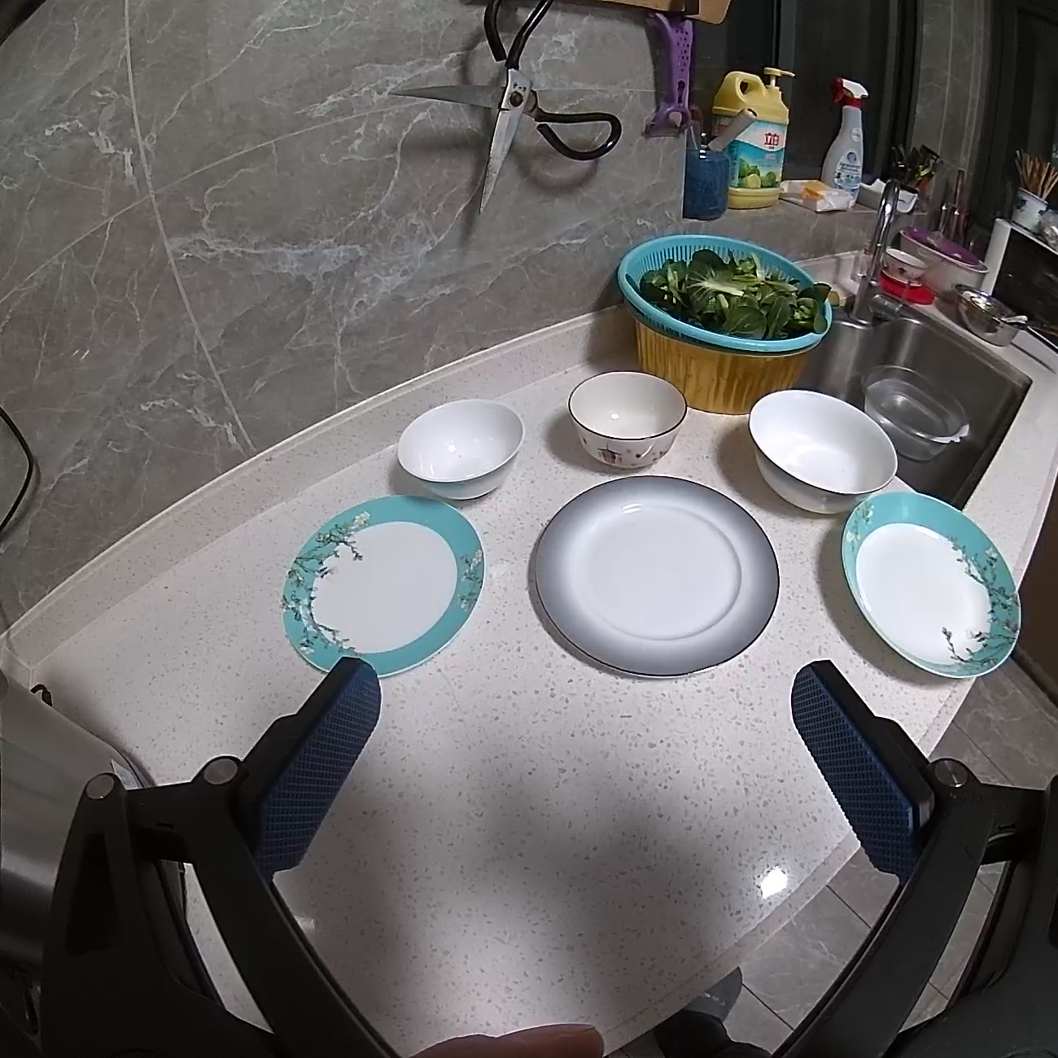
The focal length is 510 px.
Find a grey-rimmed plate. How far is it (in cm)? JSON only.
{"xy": [656, 574], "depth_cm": 48.2}
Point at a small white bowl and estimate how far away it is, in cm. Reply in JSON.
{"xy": [461, 448], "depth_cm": 58.1}
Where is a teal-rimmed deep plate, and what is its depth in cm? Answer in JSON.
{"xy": [929, 582], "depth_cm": 49.1}
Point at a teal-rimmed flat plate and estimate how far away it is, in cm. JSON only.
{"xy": [383, 585], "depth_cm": 47.7}
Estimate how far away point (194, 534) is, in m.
0.495
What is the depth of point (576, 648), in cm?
44.6
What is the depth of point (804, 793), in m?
0.360
